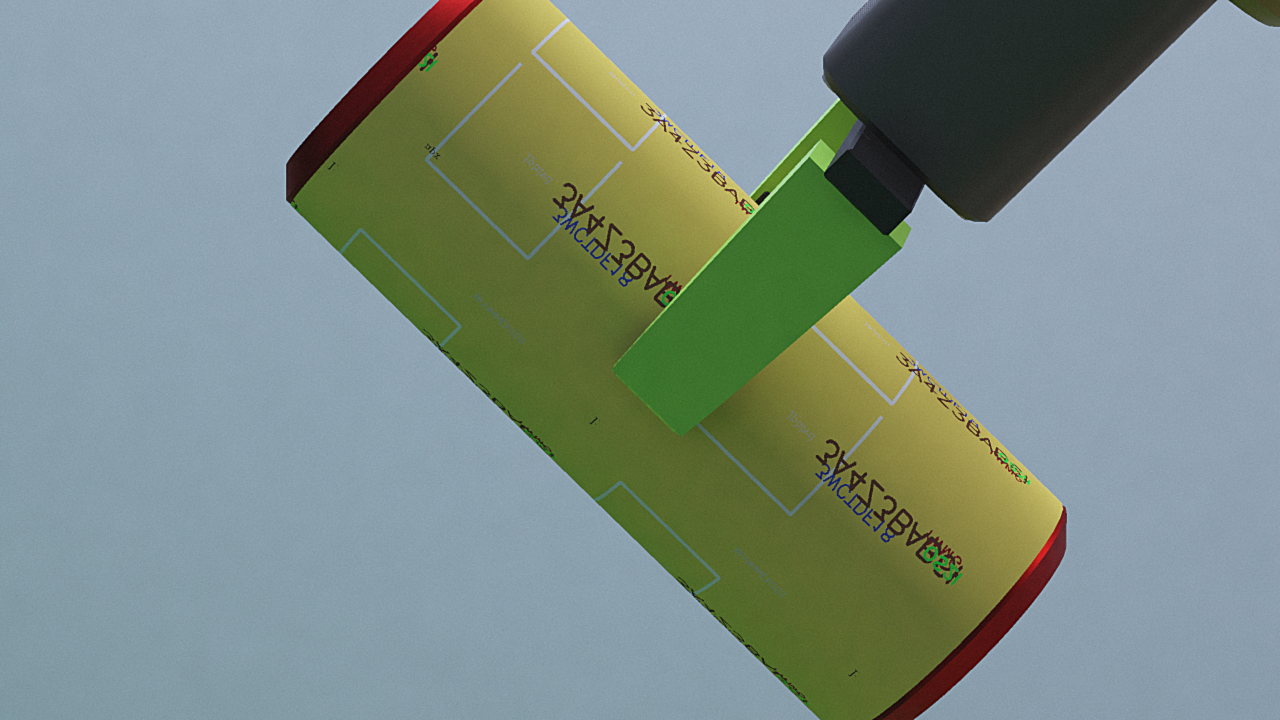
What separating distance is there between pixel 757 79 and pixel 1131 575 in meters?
0.618

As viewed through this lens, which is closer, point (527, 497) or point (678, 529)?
point (678, 529)

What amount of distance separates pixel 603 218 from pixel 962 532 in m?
0.075

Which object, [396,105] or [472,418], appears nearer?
[396,105]

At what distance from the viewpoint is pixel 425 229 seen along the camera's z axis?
0.576 meters

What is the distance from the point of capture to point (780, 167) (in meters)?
0.619

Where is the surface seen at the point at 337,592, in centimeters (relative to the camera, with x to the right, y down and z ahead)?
(-30.9, 23.7, 375.7)

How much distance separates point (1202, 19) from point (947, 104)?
3.117 m

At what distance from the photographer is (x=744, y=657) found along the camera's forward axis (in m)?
3.705

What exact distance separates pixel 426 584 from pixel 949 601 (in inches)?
125.36

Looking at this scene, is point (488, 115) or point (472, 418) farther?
point (472, 418)

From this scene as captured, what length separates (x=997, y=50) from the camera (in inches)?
21.69

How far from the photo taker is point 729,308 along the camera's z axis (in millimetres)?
559

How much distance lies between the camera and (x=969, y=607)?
22.75 inches

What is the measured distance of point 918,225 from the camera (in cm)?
366.2

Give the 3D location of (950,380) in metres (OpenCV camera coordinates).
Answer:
(0.309, 0.020, 3.665)

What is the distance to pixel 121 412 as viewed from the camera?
148.75 inches

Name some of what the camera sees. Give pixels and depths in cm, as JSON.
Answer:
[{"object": "can", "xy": [571, 267], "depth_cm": 57.3}]
